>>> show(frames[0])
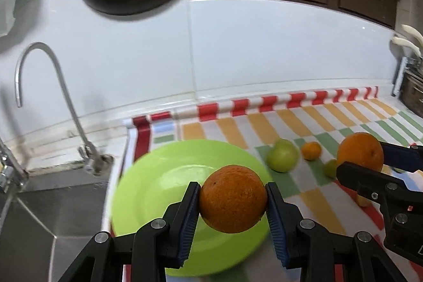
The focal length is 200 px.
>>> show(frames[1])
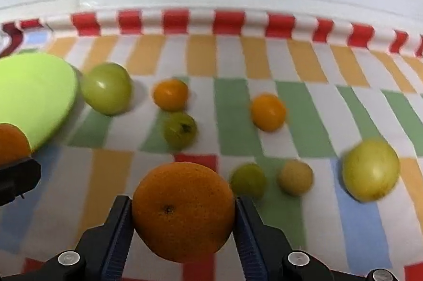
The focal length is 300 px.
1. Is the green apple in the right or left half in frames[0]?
right
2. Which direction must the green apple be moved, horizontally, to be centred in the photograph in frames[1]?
right
